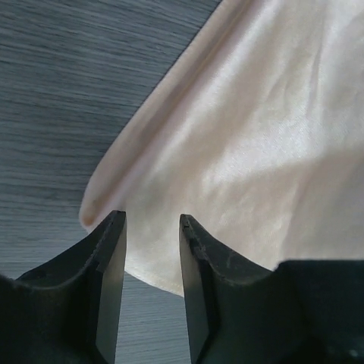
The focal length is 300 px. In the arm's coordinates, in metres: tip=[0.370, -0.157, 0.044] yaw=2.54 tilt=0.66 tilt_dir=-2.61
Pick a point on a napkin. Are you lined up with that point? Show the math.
Napkin: at (271, 136)
Going straight down, the gripper lands at: (136, 201)
Gap right in the image ≈ 0.092 m
Gap up in the image ≈ 0.034 m
Image right, in the arm's axes = (cos(yaw), sin(yaw)) = (cos(2.54), sin(2.54)) = (-0.824, 0.566)
Image up, in the arm's axes = (-sin(yaw), cos(yaw)) = (-0.566, -0.824)
Move = gap right * image right + gap up * image up = 0.092 * (-0.824, 0.566) + 0.034 * (-0.566, -0.824) = (-0.095, 0.024) m
Goal = tip + move = (0.370, -0.157) + (-0.095, 0.024) = (0.275, -0.133) m
Distance to move = sqrt((-0.095)^2 + 0.024^2) = 0.098 m
Lined up (within 0.02 m)? 0.098 >= 0.02, so no
